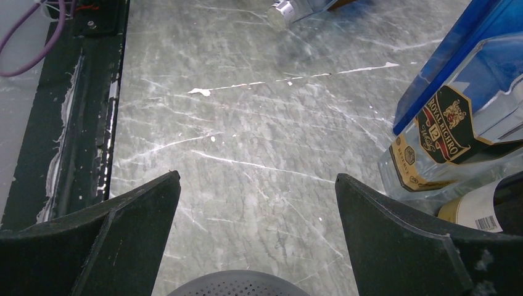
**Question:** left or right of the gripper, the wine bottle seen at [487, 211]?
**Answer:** right

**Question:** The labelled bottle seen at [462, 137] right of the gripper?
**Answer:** yep

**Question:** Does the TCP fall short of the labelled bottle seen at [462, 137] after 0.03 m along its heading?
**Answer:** yep

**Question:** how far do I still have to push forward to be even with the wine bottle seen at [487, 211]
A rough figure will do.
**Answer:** 2 cm

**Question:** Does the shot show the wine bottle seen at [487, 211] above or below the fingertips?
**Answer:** below

